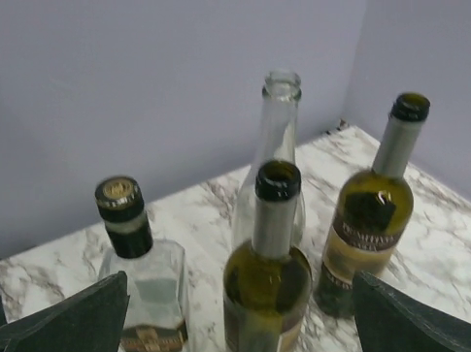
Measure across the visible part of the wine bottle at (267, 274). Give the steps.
Physical size ≈ 6.9 cm
Endpoints: (223, 274), (310, 274)
Size in pixels = 310 − 223 = 87 px
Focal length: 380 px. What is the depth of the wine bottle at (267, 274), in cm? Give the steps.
Distance = focal length × physical size ÷ size in pixels = 380 × 6.9 ÷ 87 = 30.1 cm
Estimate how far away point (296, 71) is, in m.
0.685
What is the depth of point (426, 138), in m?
0.694
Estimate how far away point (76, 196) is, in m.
0.585
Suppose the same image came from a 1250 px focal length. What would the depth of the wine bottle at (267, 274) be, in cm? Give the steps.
Distance = focal length × physical size ÷ size in pixels = 1250 × 6.9 ÷ 87 = 99.1 cm
